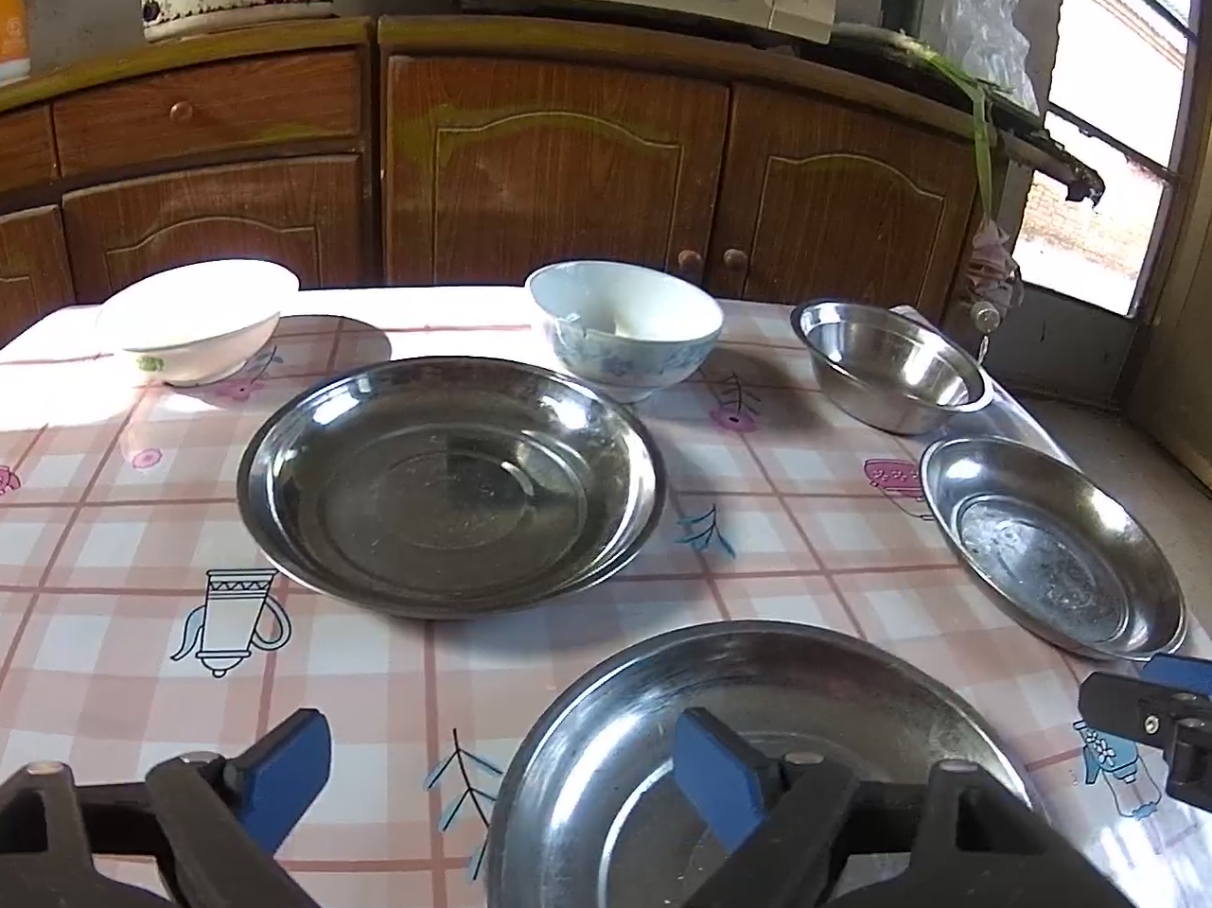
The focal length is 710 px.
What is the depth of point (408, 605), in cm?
28.1
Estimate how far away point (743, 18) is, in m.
0.605
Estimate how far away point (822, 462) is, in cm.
41.9
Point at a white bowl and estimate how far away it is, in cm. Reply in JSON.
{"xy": [674, 322], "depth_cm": 46.3}
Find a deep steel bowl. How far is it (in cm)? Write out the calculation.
Location: (415, 488)
Opposite edges: (238, 487), (664, 487)
Size in pixels = 664 - 238 = 426 px
True size ≈ 20.7 cm
Distance from the camera = focal length * true size / size in pixels = 710 * 20.7 / 426 = 34.5 cm
